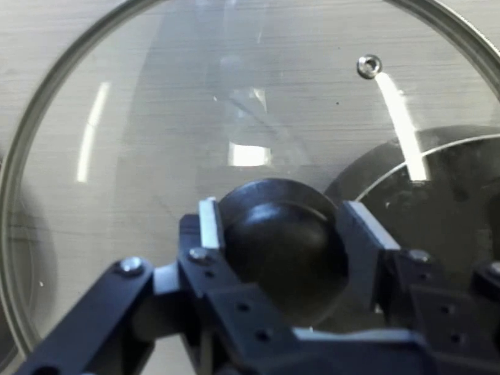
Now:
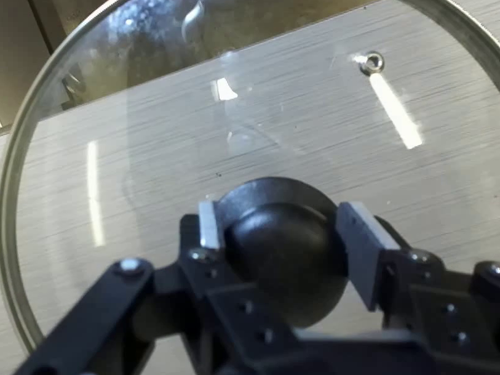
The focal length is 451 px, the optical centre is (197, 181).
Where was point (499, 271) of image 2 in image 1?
on the gripper
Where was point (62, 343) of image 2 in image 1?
on the gripper
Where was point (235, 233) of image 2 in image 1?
moved
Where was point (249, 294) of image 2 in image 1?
on the gripper
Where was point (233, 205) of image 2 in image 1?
moved
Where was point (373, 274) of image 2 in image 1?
on the gripper
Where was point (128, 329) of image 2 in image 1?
on the gripper
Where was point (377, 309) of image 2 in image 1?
on the gripper
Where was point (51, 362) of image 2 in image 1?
on the gripper
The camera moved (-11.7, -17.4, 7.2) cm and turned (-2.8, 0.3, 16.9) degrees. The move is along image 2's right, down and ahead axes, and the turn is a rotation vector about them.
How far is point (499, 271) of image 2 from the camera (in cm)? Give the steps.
Match in image 1: it moves with the camera, so can't triangulate
Depth by eye ≈ 11.8 cm
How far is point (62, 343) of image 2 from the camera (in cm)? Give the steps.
Match in image 1: it moves with the camera, so can't triangulate
Depth by eye ≈ 9.1 cm
